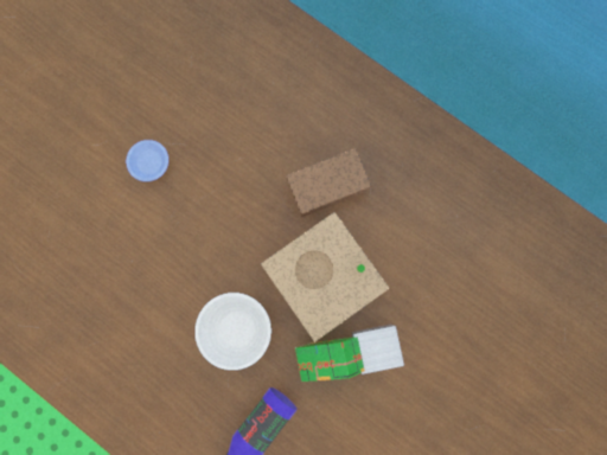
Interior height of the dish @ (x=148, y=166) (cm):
0.9
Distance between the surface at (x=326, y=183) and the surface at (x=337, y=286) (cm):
14.1
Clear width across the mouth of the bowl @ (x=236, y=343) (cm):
9.1
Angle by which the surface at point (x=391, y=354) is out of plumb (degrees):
90
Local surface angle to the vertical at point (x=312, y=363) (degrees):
53
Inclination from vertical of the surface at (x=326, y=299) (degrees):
90
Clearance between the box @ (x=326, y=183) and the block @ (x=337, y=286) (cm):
1.7
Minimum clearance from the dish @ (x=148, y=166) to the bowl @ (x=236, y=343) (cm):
19.2
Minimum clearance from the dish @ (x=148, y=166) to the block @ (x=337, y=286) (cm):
19.4
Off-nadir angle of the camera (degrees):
7
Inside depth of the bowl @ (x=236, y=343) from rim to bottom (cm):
3.9
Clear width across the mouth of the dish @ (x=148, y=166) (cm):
5.2
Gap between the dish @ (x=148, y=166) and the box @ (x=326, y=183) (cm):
17.0
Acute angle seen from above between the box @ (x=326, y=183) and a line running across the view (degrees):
22
